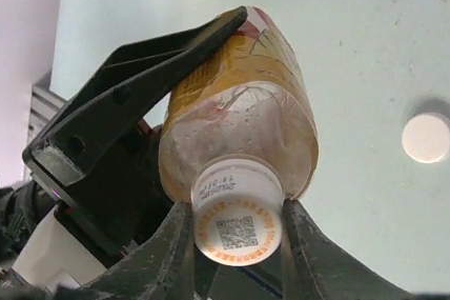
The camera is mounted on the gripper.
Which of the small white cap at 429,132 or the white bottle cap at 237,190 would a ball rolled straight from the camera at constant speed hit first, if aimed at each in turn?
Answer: the white bottle cap
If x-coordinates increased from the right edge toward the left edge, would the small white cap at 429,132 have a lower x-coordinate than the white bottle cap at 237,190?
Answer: yes
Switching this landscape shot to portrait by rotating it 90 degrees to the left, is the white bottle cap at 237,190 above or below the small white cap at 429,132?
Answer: below
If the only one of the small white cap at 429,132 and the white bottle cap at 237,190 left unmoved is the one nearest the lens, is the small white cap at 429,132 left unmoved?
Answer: no
